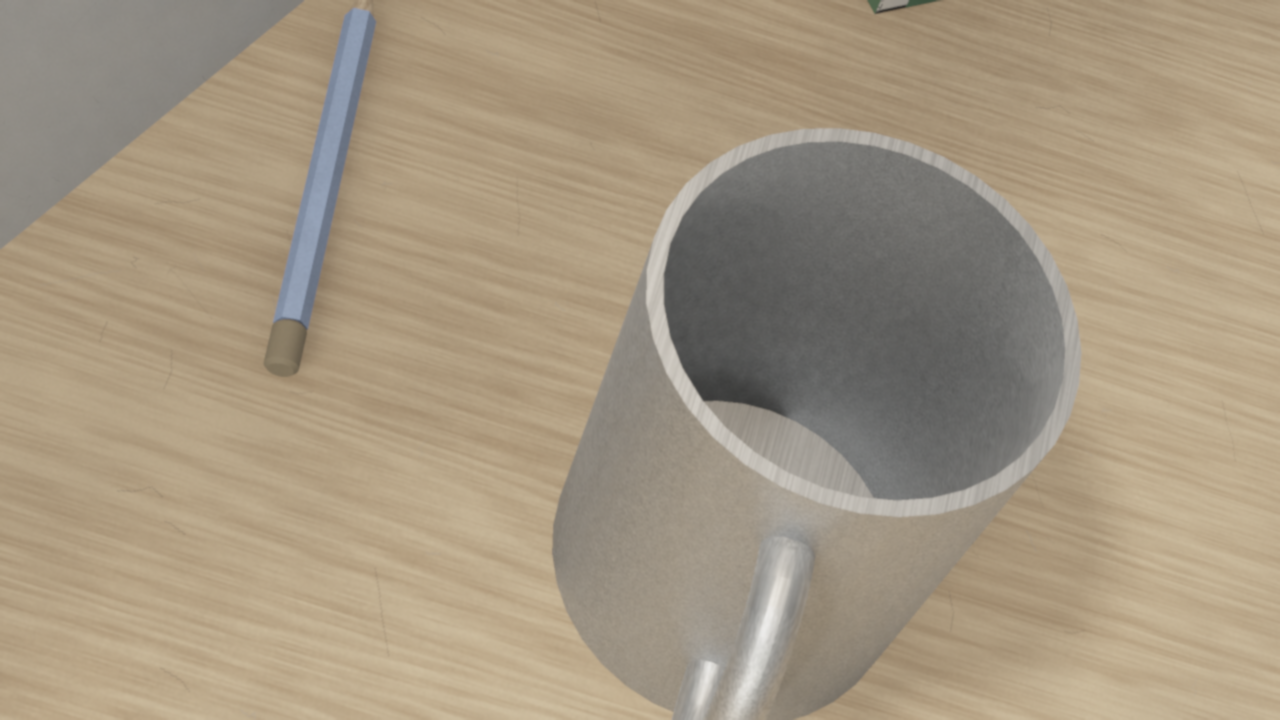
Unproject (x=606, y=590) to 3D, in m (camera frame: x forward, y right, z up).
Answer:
(0.391, -0.007, -0.047)

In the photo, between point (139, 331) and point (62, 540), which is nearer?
point (62, 540)

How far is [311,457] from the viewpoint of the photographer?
42.4cm

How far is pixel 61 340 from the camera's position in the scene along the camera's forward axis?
1.399ft

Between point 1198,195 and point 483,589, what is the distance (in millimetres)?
224

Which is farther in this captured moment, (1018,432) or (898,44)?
(898,44)

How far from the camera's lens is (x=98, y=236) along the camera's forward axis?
44.1 cm

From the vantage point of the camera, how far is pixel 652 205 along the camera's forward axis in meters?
0.475

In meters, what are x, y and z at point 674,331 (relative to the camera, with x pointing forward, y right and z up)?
(0.406, 0.007, 0.006)

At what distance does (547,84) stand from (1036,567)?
0.554 feet

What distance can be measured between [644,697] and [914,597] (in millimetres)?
72

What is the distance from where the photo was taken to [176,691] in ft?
1.289

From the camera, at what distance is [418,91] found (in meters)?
0.479

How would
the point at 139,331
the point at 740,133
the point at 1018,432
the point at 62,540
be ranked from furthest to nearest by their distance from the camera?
the point at 740,133, the point at 139,331, the point at 62,540, the point at 1018,432

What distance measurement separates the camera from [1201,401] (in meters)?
0.478

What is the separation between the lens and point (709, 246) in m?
0.378

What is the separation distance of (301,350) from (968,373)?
0.147 m

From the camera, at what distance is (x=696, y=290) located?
39.4 cm

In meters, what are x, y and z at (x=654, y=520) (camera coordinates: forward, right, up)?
(0.357, 0.003, -0.030)

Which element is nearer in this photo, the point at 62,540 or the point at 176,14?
the point at 62,540

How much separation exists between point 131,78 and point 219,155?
0.031 meters

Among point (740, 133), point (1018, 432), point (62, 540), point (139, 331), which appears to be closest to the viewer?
point (1018, 432)
